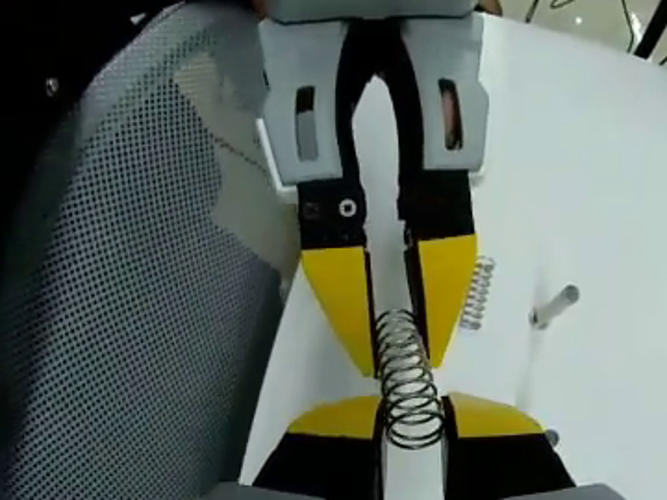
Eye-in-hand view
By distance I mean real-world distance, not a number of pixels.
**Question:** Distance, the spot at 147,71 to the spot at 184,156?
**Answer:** 6.2 cm

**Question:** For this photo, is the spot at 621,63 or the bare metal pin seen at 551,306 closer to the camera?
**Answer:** the bare metal pin seen at 551,306

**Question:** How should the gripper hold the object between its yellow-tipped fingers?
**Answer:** Gently, without crushing the coils.

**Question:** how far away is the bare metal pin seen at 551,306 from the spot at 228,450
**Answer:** 26.4 cm

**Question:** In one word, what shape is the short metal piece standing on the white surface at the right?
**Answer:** Cylindrical

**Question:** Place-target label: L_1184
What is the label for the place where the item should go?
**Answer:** The label for the place is L_1184.

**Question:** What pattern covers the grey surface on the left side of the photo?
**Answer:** It is covered in a mesh-like grid of small dark dots.

